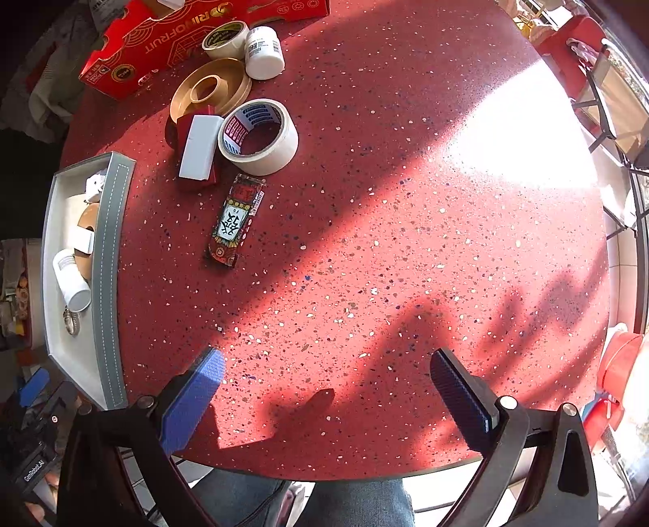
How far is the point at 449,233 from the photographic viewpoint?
16.3 cm

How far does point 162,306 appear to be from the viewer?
0.194 meters

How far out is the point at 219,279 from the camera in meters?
0.184

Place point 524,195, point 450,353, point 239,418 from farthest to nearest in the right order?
point 239,418, point 524,195, point 450,353

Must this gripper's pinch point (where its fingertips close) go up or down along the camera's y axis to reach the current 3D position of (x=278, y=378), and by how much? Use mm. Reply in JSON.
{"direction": "down", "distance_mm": 43}

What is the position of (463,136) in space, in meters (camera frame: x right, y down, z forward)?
(0.110, -0.113, 0.156)

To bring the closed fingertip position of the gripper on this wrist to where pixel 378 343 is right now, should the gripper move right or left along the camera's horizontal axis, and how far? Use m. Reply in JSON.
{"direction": "right", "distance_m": 0.036}

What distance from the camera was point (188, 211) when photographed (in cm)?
18.5

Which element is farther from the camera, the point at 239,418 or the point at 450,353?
the point at 239,418

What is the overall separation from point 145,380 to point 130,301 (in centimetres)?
8.9

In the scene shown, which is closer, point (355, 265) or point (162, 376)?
point (355, 265)

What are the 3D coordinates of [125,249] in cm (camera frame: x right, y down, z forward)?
(-20.7, -2.8, 19.6)

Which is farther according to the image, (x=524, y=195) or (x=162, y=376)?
(x=162, y=376)

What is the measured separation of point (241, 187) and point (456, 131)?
0.175m

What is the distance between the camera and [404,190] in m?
0.165

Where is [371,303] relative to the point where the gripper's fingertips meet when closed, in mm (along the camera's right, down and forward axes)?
(30, -18, 43)

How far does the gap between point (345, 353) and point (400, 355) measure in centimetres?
4.1

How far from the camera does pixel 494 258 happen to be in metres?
0.160

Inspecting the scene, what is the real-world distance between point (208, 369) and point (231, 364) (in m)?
0.104

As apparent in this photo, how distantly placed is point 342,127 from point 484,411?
0.195 meters

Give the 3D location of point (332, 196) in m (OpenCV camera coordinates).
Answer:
(0.004, -0.058, 0.171)

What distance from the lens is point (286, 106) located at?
0.558 ft

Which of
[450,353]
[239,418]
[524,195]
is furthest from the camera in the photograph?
[239,418]

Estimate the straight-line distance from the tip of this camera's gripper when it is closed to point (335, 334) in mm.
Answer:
48

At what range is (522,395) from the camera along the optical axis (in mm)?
161

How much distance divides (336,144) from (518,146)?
0.165m

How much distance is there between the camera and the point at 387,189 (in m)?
0.167
